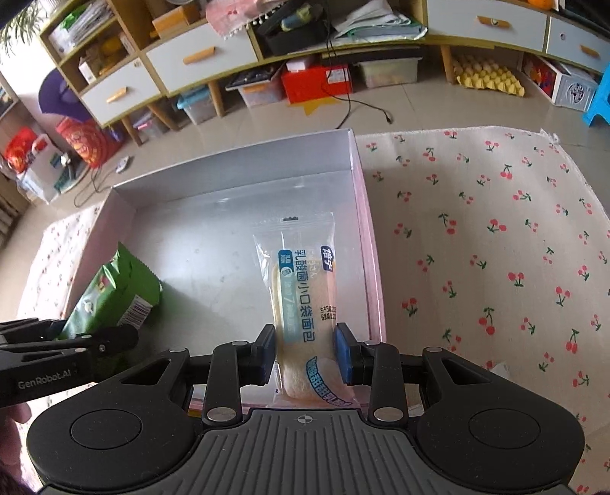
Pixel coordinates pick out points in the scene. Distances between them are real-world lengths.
[INFO] the spot at (196, 338) ↔ the spot at (236, 43) distance: 898 millimetres
[INFO] the spot at (236, 43) depth estimate: 677 millimetres
[INFO] the spot at (239, 319) range from camera: 195 millimetres
[INFO] viewer distance to the spot at (212, 55): 707 millimetres
